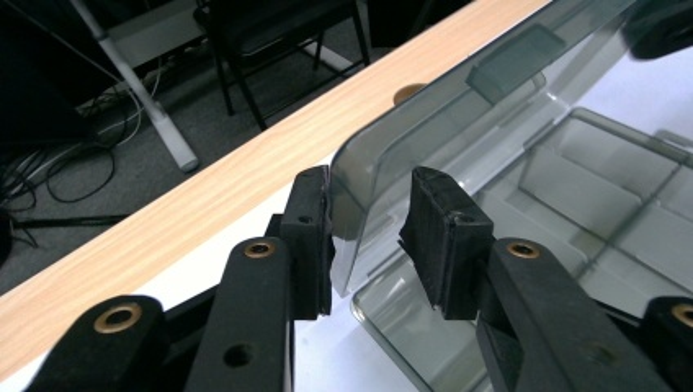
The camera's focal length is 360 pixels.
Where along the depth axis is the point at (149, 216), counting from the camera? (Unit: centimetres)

31.9 cm

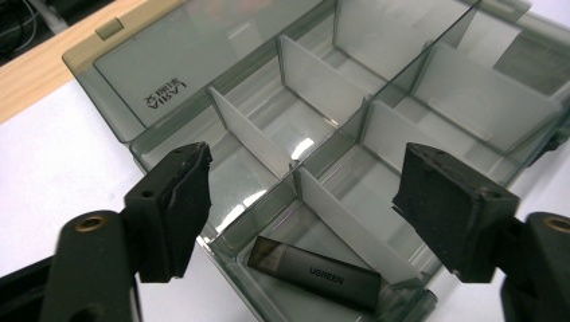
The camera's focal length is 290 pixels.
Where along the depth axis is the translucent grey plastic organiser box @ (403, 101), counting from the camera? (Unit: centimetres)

18.2 cm

